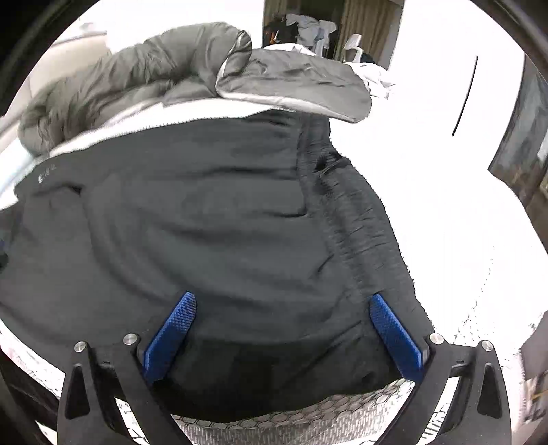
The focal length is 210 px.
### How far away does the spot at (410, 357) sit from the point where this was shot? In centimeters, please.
6.1 cm

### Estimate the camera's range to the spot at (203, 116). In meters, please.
0.411 m

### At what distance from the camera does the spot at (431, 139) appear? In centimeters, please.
41.6 cm

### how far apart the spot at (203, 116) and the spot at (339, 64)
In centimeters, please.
77.4 cm

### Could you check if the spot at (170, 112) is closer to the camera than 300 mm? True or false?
false

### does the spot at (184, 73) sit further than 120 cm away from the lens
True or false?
false

